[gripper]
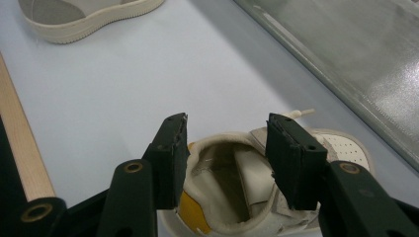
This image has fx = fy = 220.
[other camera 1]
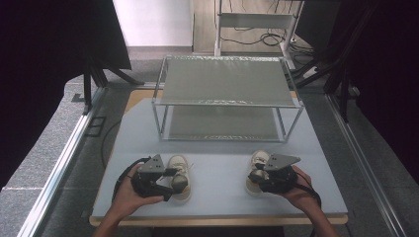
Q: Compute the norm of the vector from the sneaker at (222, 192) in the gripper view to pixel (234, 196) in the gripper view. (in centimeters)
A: 1.0
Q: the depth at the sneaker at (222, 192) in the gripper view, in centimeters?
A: 16.4
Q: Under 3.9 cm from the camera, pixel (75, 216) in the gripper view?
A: nope
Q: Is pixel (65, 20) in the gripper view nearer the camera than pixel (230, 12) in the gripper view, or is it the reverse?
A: pixel (65, 20) in the gripper view
